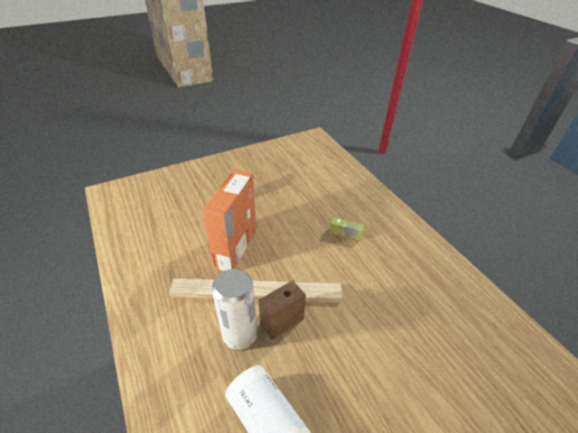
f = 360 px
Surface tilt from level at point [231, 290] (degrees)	0
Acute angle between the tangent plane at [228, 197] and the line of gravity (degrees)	89
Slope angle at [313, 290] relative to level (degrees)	0
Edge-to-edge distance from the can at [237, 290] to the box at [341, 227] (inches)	10
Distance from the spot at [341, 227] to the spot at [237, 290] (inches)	12
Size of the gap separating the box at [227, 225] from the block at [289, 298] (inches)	4
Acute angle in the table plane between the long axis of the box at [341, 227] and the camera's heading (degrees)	73
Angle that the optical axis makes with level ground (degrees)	44
